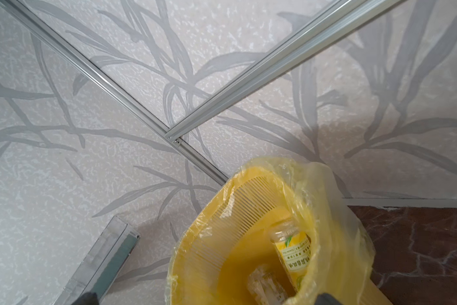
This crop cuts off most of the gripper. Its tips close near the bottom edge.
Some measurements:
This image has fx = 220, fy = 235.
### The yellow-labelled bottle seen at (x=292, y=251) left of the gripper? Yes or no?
No.

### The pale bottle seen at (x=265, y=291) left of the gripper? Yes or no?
No.

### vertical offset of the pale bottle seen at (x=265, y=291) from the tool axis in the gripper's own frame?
Down 10.2 inches.

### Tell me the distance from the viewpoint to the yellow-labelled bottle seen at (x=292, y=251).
Around 14.3 inches.

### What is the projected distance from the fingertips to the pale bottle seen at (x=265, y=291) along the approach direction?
Around 7.9 inches.

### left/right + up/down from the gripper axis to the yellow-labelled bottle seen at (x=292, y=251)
Right 6.0 inches / down 7.0 inches.

